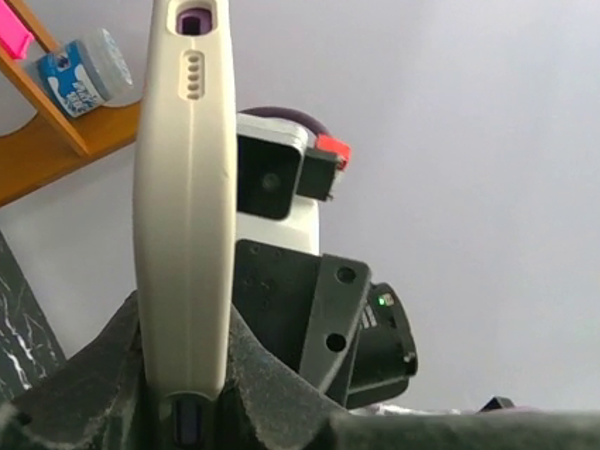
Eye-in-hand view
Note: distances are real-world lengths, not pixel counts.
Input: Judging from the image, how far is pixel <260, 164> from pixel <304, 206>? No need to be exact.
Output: 31 mm.
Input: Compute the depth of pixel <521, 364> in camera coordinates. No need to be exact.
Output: 791 mm.
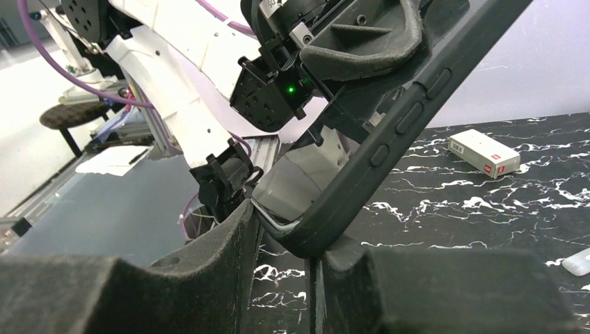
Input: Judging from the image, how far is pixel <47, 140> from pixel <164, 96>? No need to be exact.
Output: 2465 mm.
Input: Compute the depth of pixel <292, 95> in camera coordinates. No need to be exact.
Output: 291 mm.
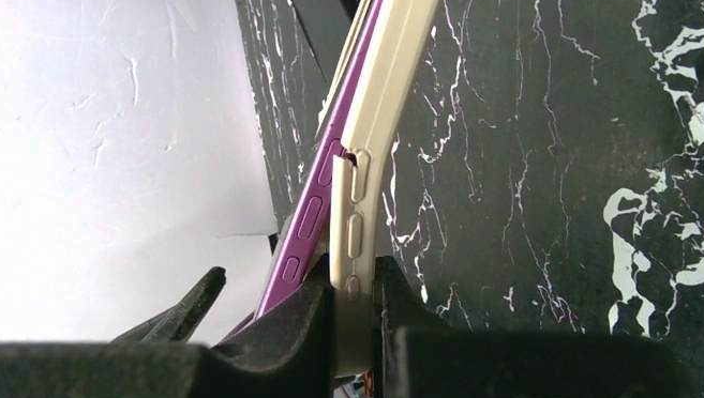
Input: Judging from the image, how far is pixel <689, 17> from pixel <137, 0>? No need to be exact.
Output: 630 mm.
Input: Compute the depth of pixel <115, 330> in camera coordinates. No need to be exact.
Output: 687 mm.
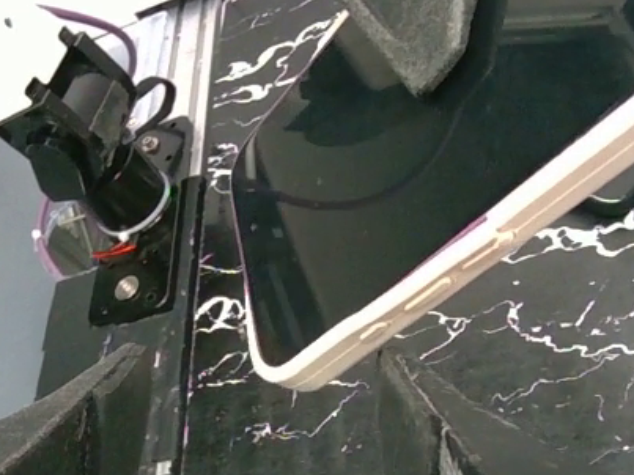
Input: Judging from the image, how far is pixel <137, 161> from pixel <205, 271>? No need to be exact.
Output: 96 mm.
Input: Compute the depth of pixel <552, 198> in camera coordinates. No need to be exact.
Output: 104 mm.
